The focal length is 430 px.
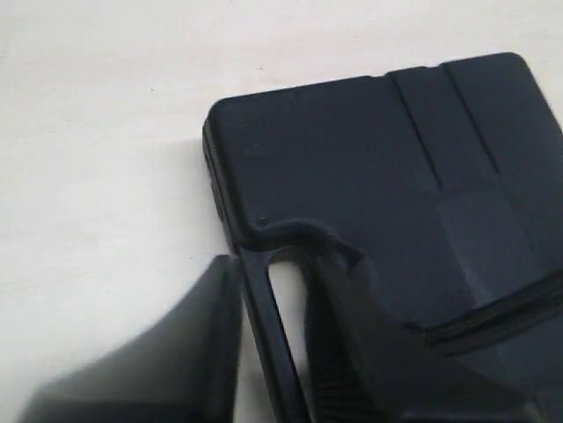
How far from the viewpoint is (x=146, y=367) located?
0.064 meters

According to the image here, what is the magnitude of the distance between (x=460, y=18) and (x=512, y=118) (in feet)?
0.474

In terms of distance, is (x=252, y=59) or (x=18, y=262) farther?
(x=252, y=59)

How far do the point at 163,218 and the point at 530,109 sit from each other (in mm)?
239

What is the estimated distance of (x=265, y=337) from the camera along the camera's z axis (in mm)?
217

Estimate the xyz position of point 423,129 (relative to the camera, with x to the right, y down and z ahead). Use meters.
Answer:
(0.084, -0.036, 0.255)

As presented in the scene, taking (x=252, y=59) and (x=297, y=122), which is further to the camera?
(x=252, y=59)

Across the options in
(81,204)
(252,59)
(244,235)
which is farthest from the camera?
(252,59)

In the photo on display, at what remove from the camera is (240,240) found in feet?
0.727

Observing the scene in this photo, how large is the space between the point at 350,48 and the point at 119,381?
1.050ft

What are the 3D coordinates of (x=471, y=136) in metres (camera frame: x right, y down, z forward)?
(0.115, -0.033, 0.261)

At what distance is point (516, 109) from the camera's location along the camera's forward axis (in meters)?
0.275

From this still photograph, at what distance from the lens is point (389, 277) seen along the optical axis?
213 mm

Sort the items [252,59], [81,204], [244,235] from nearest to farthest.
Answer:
[244,235] → [81,204] → [252,59]

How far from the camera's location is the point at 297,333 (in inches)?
9.94

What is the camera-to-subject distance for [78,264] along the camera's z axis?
0.246 meters

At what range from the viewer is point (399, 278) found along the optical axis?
0.701 ft

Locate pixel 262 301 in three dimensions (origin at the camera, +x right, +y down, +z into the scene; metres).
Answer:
(-0.009, 0.056, 0.222)

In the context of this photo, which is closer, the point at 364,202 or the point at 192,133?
the point at 364,202

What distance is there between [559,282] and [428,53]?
20.2 centimetres

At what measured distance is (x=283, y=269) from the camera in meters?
0.267

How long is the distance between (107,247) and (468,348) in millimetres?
199

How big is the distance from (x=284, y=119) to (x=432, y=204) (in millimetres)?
93
